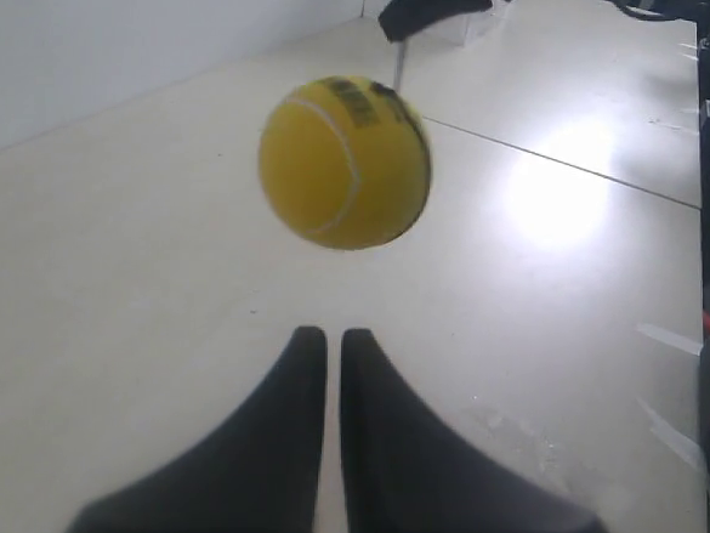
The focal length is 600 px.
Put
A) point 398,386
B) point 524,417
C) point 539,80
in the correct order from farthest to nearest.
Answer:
point 539,80
point 524,417
point 398,386

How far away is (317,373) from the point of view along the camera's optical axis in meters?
0.097

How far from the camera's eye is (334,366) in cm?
11.0

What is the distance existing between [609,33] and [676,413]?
123.8 centimetres

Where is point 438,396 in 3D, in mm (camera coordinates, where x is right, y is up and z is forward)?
(63, -97, 458)

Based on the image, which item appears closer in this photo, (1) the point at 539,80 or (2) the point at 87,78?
(2) the point at 87,78

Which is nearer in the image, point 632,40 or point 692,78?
point 692,78

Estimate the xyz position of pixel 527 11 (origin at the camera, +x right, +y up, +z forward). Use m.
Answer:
(0.444, 0.657, 1.527)

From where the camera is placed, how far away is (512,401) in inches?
18.30

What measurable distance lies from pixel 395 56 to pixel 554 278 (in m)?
0.647

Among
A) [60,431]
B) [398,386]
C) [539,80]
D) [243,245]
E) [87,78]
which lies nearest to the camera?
[398,386]

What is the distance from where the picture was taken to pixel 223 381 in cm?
44.0

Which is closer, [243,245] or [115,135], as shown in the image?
[243,245]

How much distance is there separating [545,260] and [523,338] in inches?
5.21

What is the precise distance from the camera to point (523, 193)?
73.4 centimetres

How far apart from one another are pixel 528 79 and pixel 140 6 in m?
0.685

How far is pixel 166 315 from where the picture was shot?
48.5 centimetres

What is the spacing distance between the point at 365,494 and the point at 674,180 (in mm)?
876

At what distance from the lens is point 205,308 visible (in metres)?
0.496

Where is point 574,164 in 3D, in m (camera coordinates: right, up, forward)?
(0.300, 0.140, 0.820)

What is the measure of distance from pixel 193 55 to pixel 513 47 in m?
0.704

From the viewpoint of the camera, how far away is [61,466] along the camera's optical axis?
1.225 feet

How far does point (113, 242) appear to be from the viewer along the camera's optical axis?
1.809 ft
